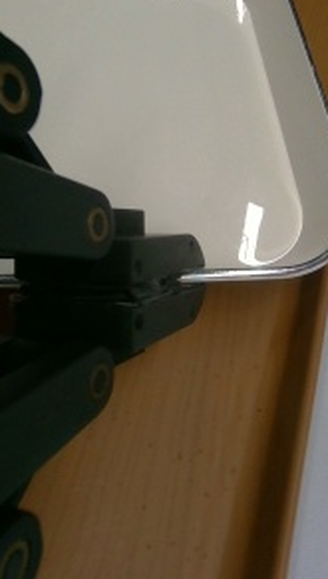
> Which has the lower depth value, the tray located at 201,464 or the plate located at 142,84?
For the tray located at 201,464 versus the plate located at 142,84, closer to the camera is the tray.
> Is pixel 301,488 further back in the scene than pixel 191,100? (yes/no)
No
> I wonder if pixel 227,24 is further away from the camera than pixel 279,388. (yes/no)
Yes
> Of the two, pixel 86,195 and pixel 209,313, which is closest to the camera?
Of the two, pixel 86,195 and pixel 209,313, the one nearest the camera is pixel 86,195.
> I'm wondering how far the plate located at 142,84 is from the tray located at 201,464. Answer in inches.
The distance separating the tray located at 201,464 and the plate located at 142,84 is roughly 4.6 inches.
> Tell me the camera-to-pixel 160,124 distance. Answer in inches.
Pixel 160,124 lies at roughly 5.3 inches from the camera.
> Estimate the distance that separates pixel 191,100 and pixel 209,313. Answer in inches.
Pixel 209,313 lies at a distance from pixel 191,100 of about 3.0 inches.
